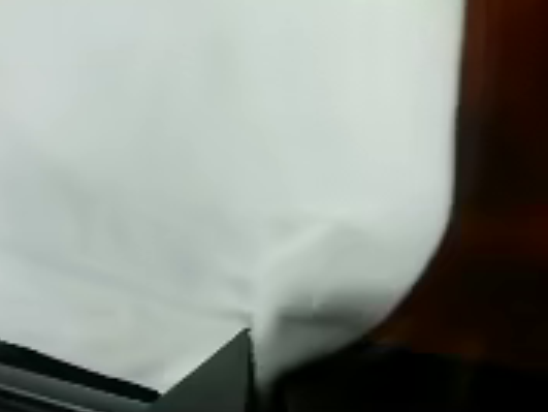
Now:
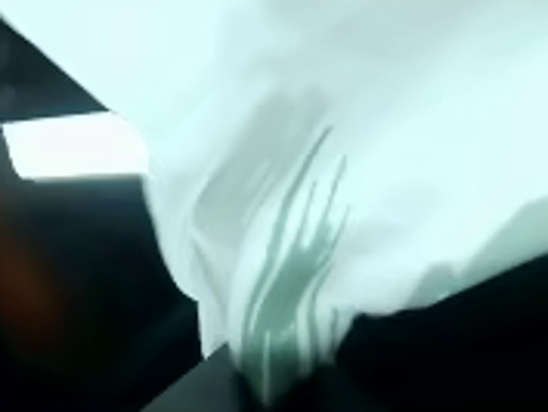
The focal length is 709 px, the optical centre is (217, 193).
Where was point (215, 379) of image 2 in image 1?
on the gripper
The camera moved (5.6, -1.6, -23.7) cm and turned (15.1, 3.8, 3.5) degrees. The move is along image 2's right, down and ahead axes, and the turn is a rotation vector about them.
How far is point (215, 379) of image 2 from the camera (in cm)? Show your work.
Match in image 1: it moves with the camera, so can't triangulate
Depth by eye ≈ 13.0 cm
